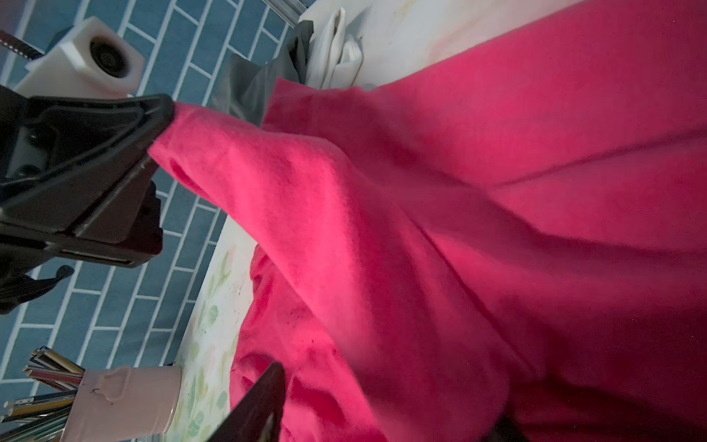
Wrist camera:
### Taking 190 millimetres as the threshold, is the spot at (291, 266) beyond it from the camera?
no

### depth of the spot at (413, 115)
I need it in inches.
5.8

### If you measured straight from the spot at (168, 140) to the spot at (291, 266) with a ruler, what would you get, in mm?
79

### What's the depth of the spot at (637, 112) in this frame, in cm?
7.7

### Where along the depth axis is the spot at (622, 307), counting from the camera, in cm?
6.8

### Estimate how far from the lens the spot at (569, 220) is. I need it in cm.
8.1

